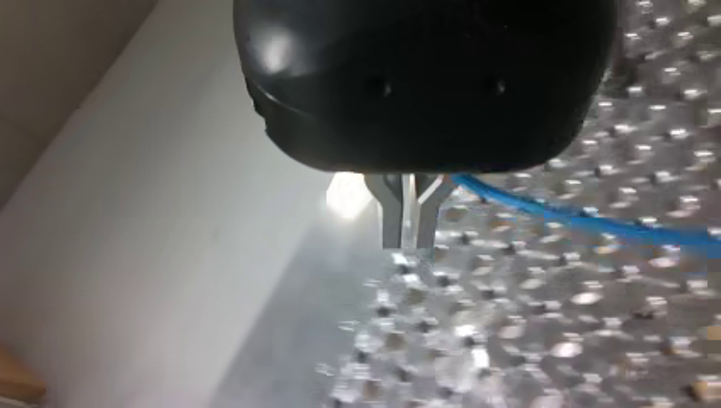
point column 194, row 279 camera depth ... 0.28 m
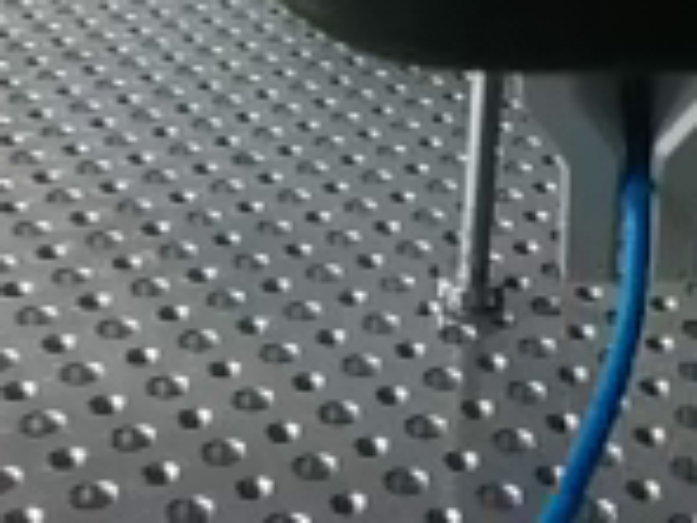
the thin metal post near column 482, row 195 camera depth ... 0.35 m
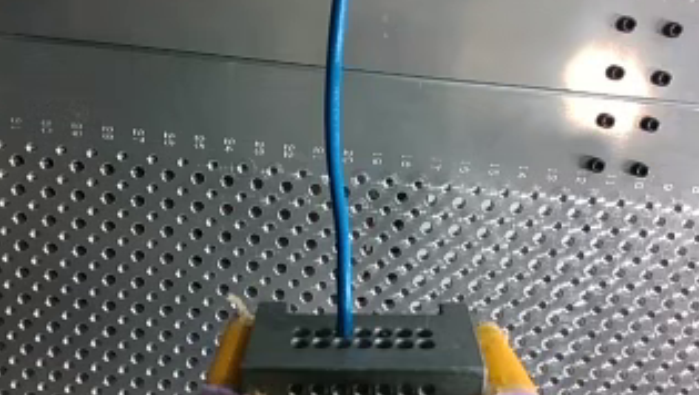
point column 362, row 156 camera depth ... 0.45 m
